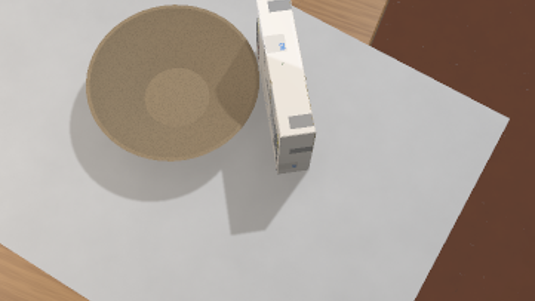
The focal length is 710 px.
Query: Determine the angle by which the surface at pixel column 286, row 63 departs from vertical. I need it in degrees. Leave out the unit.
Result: 90
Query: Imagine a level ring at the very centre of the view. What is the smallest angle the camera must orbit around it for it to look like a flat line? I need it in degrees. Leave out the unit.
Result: 69
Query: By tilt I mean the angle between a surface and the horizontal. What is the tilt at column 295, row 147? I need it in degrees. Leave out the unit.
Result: 90
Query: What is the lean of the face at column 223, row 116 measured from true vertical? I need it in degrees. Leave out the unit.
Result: 52
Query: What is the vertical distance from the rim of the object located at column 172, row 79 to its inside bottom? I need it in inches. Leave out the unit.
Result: 1.6
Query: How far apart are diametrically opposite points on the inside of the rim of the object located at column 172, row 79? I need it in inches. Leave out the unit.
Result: 6.5
